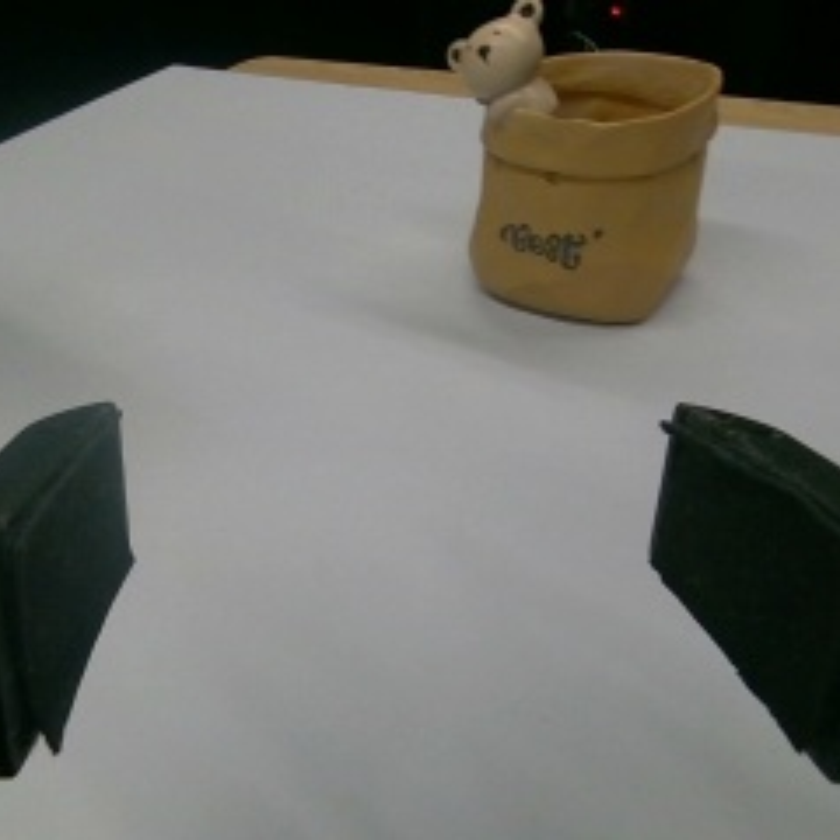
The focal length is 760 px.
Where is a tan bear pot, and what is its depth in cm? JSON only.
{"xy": [589, 176], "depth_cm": 24.7}
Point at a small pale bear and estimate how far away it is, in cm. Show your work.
Location: (491, 57)
Endpoints: (460, 76), (544, 53)
Size in the image = √((544 - 460)² + (76 - 53)²) = 87 px
Real size ≈ 2.8 cm
Distance = focal length × real size / size in the image = 760 × 2.8 / 87 = 24.5 cm
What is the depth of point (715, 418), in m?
0.095
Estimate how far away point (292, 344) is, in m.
0.305
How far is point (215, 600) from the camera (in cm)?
21.5
